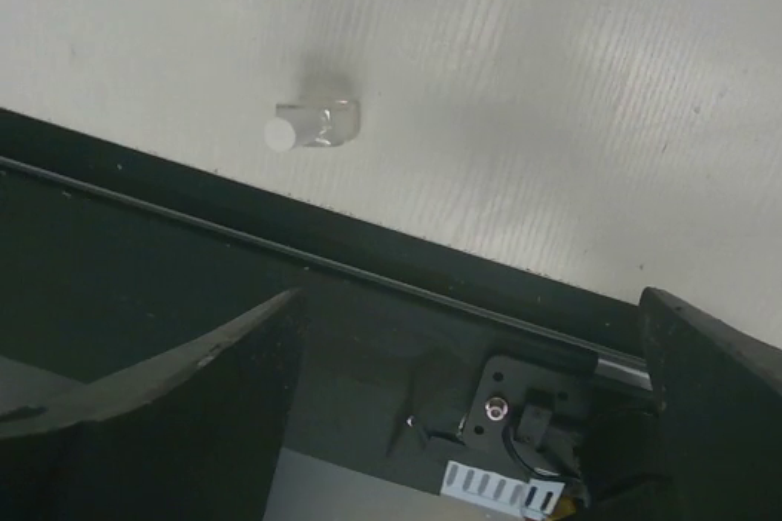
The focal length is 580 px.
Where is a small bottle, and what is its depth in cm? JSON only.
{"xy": [324, 123], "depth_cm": 27.3}
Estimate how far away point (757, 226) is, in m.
0.31
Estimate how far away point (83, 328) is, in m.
0.36
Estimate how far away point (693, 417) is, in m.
0.11
